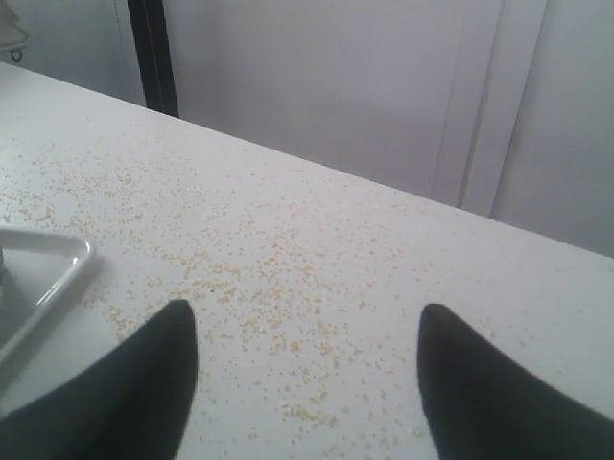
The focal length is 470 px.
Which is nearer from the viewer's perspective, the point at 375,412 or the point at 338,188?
the point at 375,412

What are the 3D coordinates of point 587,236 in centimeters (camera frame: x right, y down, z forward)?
(44.0, 4.0, 74.8)

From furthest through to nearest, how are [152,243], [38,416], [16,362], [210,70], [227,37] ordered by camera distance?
[210,70] → [227,37] → [152,243] → [16,362] → [38,416]

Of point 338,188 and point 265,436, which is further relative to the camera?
point 338,188

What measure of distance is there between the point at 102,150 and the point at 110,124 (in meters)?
0.09

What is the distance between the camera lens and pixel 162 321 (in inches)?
3.97

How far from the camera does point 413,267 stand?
16.21 inches

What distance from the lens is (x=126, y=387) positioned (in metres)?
0.08

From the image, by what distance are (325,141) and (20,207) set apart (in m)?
0.63

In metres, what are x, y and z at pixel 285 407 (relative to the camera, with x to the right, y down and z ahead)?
(-0.013, 0.123, 0.296)

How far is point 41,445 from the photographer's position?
0.198ft

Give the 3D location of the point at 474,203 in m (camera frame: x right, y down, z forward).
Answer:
(0.298, -0.013, 0.845)

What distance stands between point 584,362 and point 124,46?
3.797 feet

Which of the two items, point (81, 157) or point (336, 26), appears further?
point (336, 26)

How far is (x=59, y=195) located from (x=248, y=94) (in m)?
0.65

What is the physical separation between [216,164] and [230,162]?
1.8cm

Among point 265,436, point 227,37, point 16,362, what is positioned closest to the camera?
point 265,436

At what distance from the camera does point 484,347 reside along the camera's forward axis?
8.7 centimetres

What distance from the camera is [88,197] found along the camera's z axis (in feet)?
1.65

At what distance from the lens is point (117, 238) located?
1.455 feet

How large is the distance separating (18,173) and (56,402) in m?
0.56

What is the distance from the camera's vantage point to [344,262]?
1.369 ft

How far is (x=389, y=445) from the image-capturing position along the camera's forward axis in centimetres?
27.7
